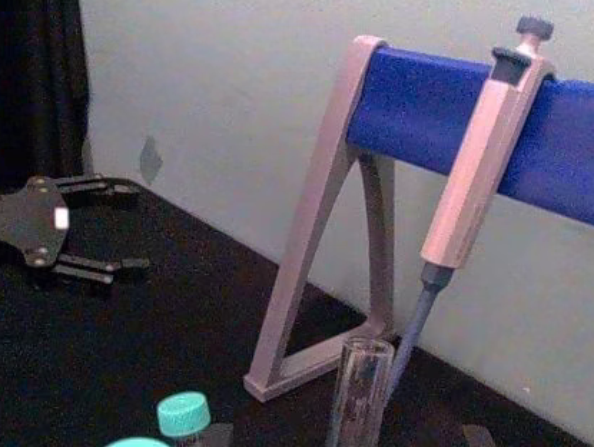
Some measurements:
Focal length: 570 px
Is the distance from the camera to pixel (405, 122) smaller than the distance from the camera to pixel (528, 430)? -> Yep
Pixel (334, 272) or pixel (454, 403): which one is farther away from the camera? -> pixel (334, 272)
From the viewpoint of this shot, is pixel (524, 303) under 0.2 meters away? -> Nope
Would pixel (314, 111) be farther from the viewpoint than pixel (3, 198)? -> Yep
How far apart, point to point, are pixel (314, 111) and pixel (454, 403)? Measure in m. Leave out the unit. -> 0.321
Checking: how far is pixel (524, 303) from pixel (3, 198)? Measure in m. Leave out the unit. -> 0.400
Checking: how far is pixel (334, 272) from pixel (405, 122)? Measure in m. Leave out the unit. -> 0.276
